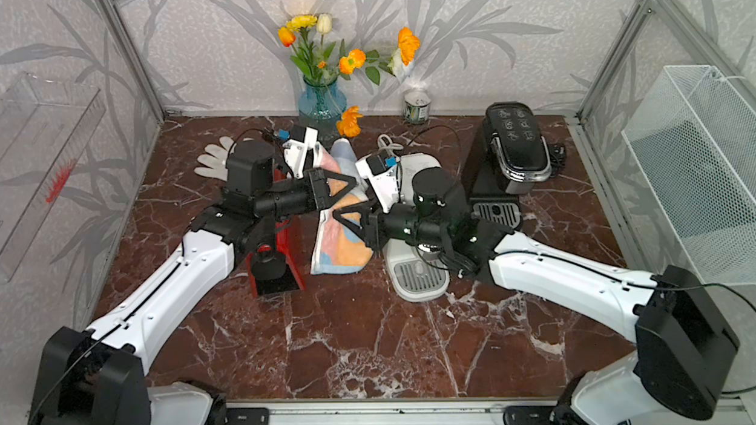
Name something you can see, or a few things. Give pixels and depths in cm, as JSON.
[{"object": "small green can", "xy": [417, 105], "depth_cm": 118.0}, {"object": "blue glass vase with flowers", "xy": [321, 101], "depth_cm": 106.8}]
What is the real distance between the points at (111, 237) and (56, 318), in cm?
22.0
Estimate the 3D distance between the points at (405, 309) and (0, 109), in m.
0.793
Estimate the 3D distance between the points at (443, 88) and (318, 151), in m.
0.596
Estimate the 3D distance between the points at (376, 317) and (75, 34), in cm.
83.9
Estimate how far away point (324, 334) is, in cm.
86.3
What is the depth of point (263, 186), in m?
0.640
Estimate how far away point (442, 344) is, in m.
0.849
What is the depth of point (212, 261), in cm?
54.4
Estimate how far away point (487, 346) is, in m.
0.845
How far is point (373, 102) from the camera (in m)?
1.250
